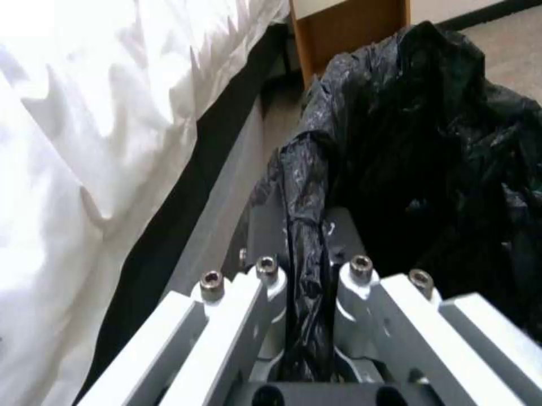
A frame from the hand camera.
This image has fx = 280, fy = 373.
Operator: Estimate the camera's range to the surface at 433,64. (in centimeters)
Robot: 16.2 centimeters
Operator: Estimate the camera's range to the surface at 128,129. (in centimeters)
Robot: 30.6 centimeters
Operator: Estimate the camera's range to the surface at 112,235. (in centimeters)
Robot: 28.9 centimeters
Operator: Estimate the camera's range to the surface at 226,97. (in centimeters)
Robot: 60.4 centimeters
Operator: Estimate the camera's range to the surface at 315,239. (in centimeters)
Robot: 11.4 centimeters
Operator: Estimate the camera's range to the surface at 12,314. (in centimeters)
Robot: 19.3 centimeters
